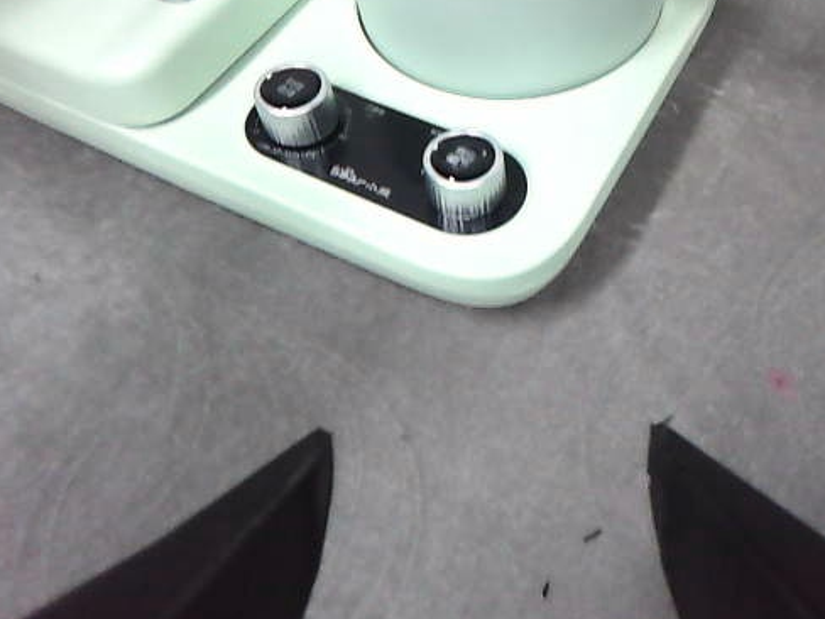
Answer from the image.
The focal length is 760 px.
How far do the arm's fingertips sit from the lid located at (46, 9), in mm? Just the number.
334
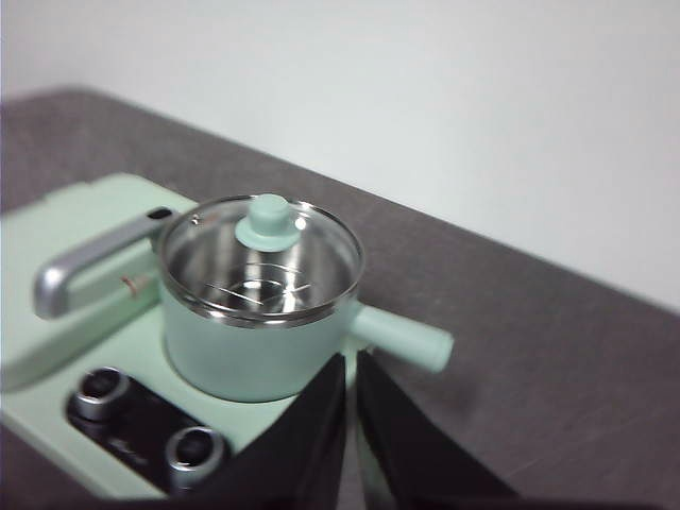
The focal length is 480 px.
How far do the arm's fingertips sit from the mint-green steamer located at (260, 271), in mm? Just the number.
320
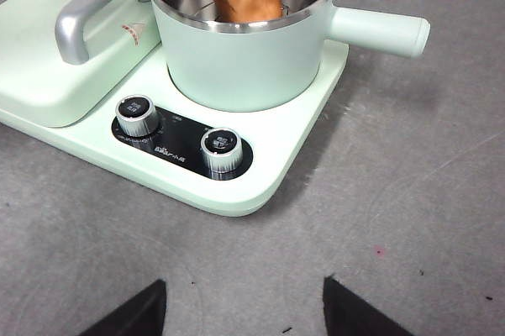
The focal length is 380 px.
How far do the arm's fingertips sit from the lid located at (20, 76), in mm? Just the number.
321
